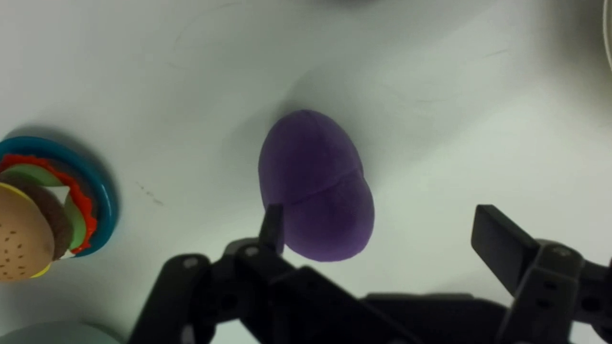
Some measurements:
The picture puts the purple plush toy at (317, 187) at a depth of 17.6 cm.
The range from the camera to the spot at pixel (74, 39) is 22.3 cm.
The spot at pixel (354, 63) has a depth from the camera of 21.3 cm.
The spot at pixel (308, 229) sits 17.7 cm from the camera.
